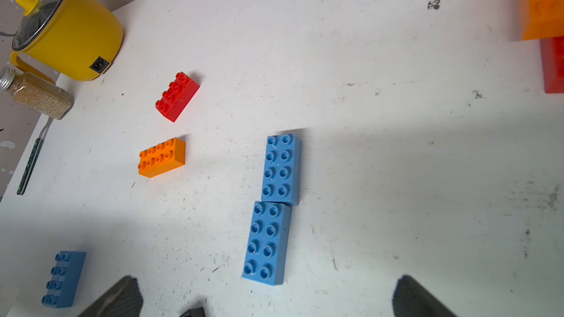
> Give the true size of the blue lego strip seen at (282, 169) along its longest axis. I need it in centimetres.
Estimated 6.2 centimeters.
> Hey, how wide's the blue lego strip seen at (282, 169)? I need it in centimetres.
Just about 3.5 centimeters.
> Camera-to-spice jar range? I need it in centimetres.
Its depth is about 50.3 centimeters.
